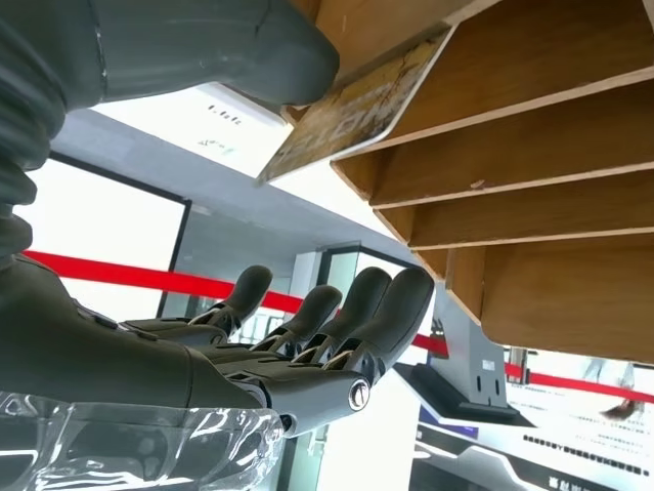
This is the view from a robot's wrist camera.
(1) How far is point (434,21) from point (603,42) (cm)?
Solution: 3.7 cm
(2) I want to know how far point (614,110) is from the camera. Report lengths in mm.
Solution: 111 mm
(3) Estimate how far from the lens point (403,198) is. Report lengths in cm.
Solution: 15.7 cm
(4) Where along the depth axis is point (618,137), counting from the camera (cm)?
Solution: 10.7 cm
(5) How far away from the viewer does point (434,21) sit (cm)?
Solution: 10.3 cm
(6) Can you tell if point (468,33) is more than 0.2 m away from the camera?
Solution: no
